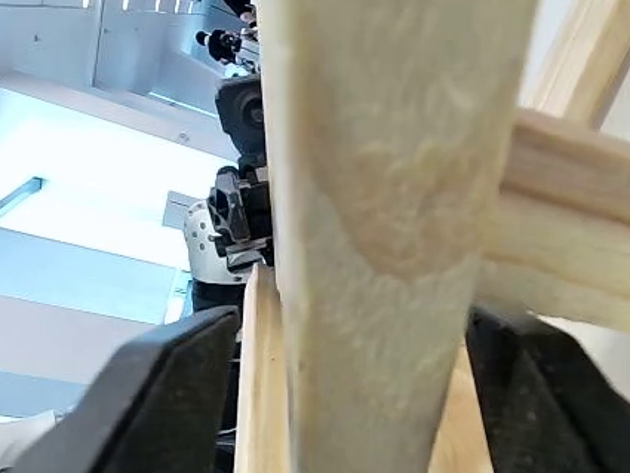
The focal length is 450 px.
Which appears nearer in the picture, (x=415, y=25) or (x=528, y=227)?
(x=415, y=25)

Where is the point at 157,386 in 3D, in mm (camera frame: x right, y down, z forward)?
(-23, 22, 67)

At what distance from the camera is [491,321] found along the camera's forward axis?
3.33 inches

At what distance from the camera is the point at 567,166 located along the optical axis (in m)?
0.071

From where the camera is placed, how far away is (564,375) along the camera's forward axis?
6.5cm

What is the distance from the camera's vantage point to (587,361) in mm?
68

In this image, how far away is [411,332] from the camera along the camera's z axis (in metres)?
0.063

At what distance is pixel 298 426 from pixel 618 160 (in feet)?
0.233

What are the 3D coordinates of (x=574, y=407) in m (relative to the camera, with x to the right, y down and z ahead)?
(0.036, 0.024, 0.059)

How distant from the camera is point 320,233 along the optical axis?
0.194 ft

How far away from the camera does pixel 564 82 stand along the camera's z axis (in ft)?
0.793

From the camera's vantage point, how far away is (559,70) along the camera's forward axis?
9.82 inches

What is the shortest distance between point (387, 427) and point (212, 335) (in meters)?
0.038

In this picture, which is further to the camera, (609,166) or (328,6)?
(609,166)

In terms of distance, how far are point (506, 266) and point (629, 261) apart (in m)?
0.025

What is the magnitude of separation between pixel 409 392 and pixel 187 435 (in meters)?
0.038

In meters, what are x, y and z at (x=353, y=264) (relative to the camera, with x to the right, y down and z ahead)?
(0.005, 0.004, 0.061)

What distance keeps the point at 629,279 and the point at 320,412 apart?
63 millimetres

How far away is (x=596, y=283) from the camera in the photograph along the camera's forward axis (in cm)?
8.0
